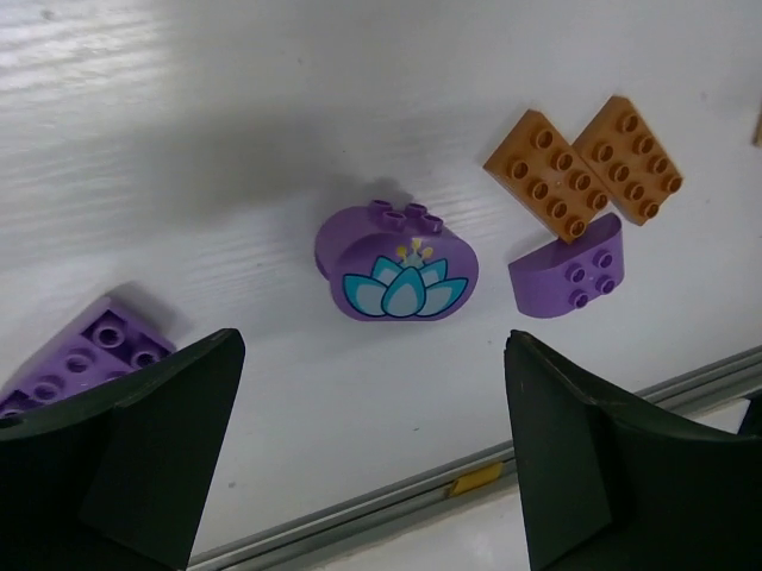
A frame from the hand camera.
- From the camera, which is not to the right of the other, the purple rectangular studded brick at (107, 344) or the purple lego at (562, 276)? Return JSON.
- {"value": "the purple rectangular studded brick"}
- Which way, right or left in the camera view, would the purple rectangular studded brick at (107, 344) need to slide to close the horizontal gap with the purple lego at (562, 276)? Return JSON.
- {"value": "right"}
